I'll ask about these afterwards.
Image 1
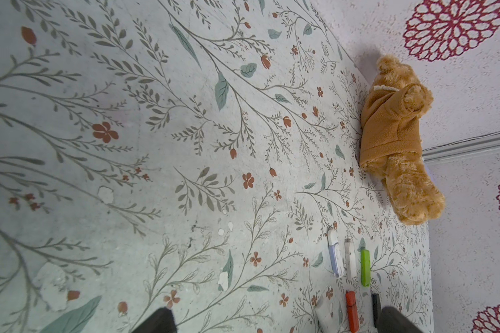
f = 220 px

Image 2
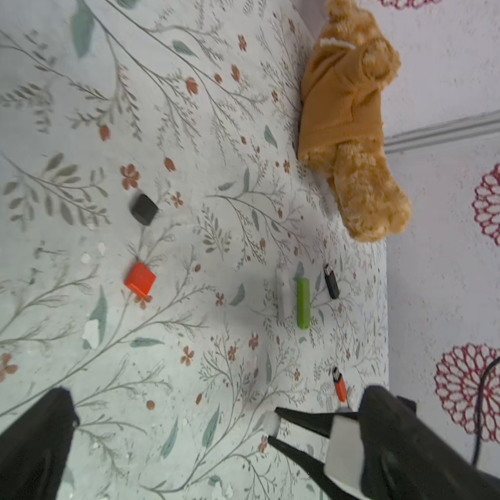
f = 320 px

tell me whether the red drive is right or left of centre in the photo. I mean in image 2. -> right
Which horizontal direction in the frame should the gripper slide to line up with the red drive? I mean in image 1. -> right
